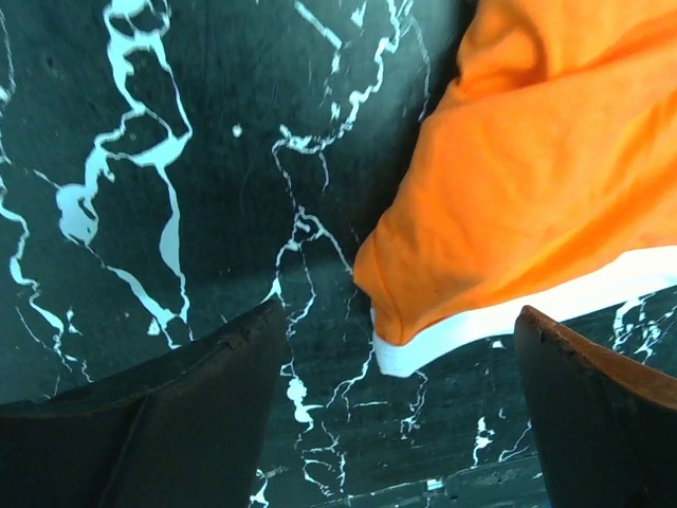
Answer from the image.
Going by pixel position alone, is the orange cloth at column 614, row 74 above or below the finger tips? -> above
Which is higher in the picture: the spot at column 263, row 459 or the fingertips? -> the fingertips
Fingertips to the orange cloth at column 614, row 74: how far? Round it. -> 4 inches
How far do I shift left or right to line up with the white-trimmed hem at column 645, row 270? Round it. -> right: 4 inches
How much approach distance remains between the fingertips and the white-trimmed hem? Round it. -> 2 inches
